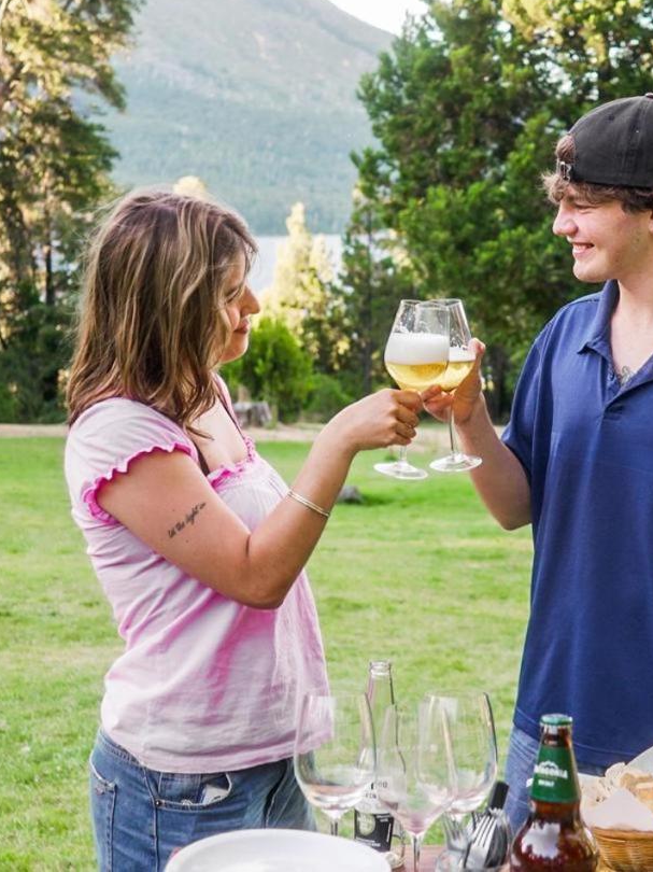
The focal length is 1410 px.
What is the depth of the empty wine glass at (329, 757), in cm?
185.3
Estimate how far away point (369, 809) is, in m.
2.014
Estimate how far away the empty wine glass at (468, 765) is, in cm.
182.3
